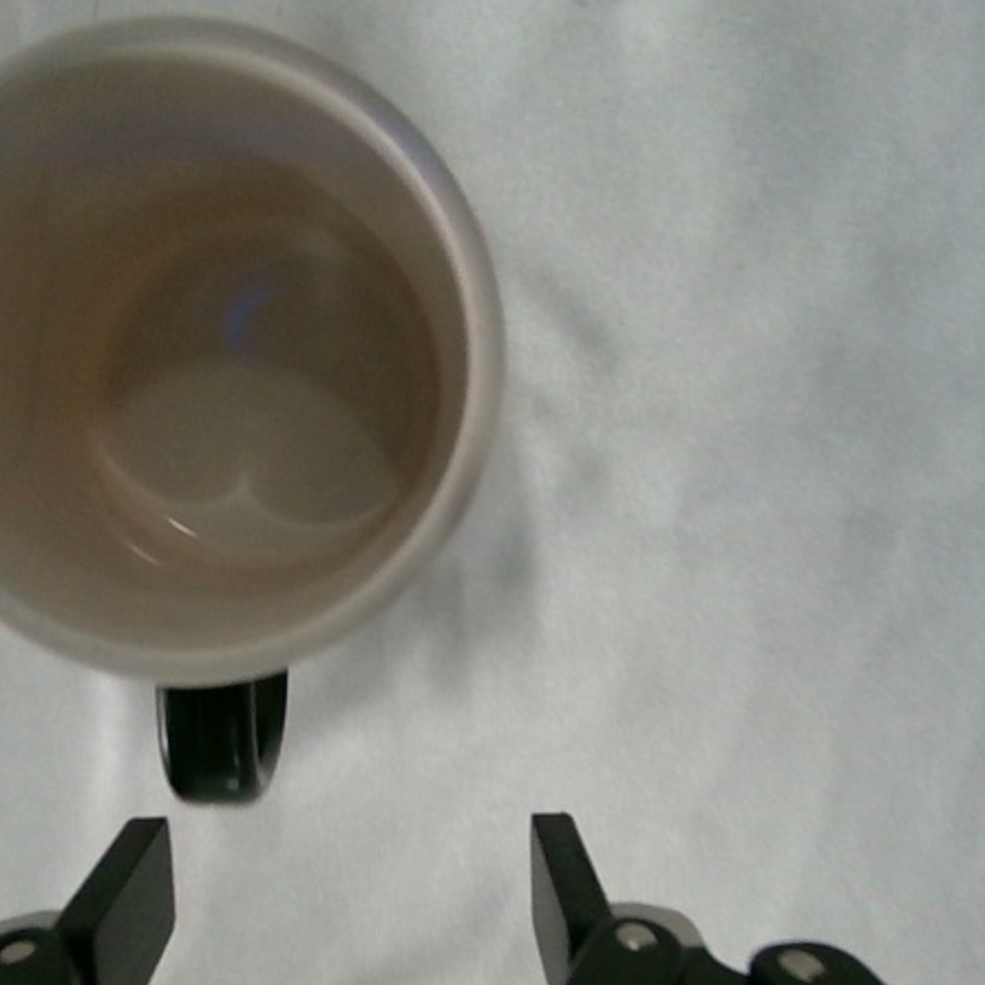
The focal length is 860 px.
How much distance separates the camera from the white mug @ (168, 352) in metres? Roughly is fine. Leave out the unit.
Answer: 0.20
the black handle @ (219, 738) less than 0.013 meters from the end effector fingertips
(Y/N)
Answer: N.
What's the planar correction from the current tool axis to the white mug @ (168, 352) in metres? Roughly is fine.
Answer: left: 0.04, then up: 0.10
